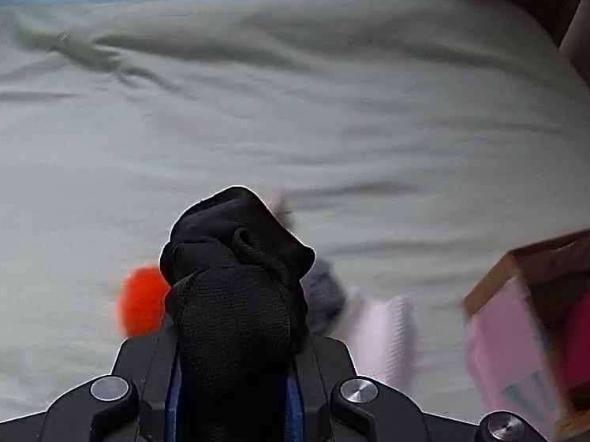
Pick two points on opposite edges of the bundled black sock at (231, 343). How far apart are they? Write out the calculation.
Real size ≈ 2.7 cm
Opposite edges: (176, 347), (305, 340)
Apparent size = √((305 − 176)² + (347 − 340)²) = 129 px
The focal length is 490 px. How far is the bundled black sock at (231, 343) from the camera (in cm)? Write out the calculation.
Depth = focal length × real size ÷ apparent size = 490 × 2.7 ÷ 129 = 10.3 cm
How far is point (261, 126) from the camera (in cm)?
57.1
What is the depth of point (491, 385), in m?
0.374
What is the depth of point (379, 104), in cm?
60.3
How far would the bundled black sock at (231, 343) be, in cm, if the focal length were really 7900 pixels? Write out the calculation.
Depth = focal length × real size ÷ apparent size = 7900 × 2.7 ÷ 129 = 165.3 cm
